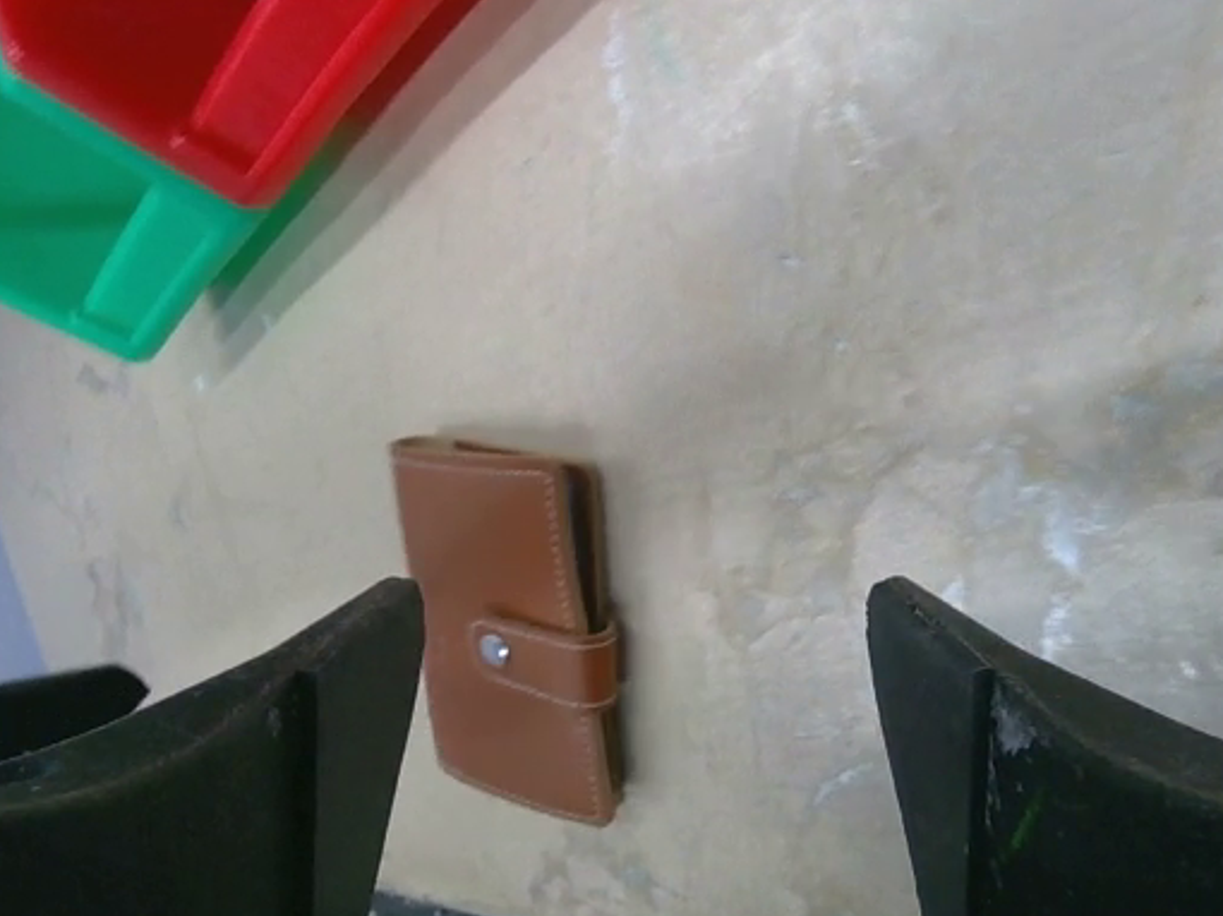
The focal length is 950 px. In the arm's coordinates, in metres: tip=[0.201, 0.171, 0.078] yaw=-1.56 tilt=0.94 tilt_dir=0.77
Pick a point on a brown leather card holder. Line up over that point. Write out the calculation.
Brown leather card holder: at (499, 523)
Where the gripper would land: (864, 513)
Offset right in the image: about -0.092 m
Offset up in the image: about -0.016 m
Image right, in the arm's axes = (cos(yaw), sin(yaw)) = (cos(-1.56), sin(-1.56)) = (0.011, -1.000)
Image up, in the arm's axes = (-sin(yaw), cos(yaw)) = (1.000, 0.011)
Move = offset right * image right + offset up * image up = -0.092 * (0.011, -1.000) + (-0.016) * (1.000, 0.011) = (-0.017, 0.092) m
Target = tip + move = (0.201, 0.171) + (-0.017, 0.092) = (0.184, 0.263) m
Distance to move = sqrt((-0.017)^2 + 0.092^2) = 0.094 m
Lined up before the move (within 0.02 m)? 0.094 >= 0.02, so no
